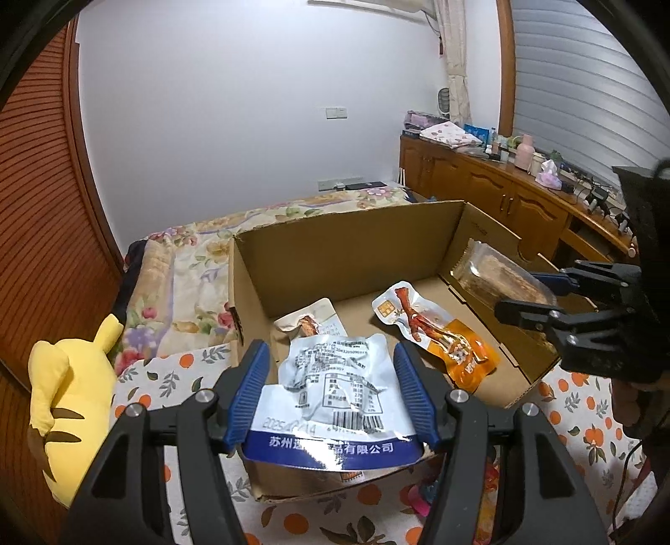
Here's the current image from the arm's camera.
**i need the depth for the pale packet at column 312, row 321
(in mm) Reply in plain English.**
From the lens, the pale packet at column 312, row 321 is about 289 mm away.

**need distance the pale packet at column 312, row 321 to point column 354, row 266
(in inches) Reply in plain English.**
The vector from the pale packet at column 312, row 321 to point column 354, row 266 has a length of 3.3 in.

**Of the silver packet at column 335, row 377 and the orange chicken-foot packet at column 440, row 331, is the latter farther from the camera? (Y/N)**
Y

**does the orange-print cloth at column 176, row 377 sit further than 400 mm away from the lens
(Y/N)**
N

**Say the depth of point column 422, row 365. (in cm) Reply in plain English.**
Point column 422, row 365 sits 9.5 cm from the camera.

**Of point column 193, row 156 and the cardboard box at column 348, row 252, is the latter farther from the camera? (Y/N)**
N

